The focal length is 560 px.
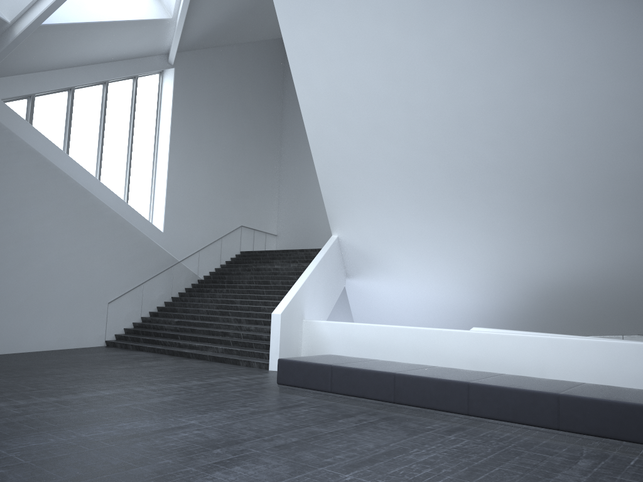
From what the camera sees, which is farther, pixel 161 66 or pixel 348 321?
pixel 348 321

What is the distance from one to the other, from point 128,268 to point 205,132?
21.6 ft

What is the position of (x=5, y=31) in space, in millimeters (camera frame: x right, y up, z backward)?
(-6586, 4376, -11600)

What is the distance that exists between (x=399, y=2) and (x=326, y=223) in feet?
49.9

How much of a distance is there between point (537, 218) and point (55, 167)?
40.3 feet

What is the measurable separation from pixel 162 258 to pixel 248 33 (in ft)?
34.2

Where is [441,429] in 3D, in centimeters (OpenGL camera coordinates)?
(153, -242, -714)

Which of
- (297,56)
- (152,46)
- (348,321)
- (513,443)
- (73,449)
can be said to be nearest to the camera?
(73,449)

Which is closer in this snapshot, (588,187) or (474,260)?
(588,187)

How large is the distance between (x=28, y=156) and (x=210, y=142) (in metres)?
8.37

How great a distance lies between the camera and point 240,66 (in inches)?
940

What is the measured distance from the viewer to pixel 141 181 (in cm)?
1896

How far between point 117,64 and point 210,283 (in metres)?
8.06

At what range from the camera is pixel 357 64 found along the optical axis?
40.2ft

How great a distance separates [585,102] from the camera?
9739 mm

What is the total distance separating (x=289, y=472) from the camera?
16.8 ft

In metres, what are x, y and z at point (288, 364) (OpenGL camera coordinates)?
(-0.56, -2.09, -9.41)

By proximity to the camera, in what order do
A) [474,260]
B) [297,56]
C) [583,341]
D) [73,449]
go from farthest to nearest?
[474,260] > [297,56] > [583,341] > [73,449]

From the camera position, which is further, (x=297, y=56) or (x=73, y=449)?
(x=297, y=56)

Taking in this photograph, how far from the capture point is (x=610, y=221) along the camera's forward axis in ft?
36.9

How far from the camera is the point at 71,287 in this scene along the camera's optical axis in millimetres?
15376

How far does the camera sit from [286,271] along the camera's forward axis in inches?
777

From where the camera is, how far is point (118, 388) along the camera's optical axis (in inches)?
365
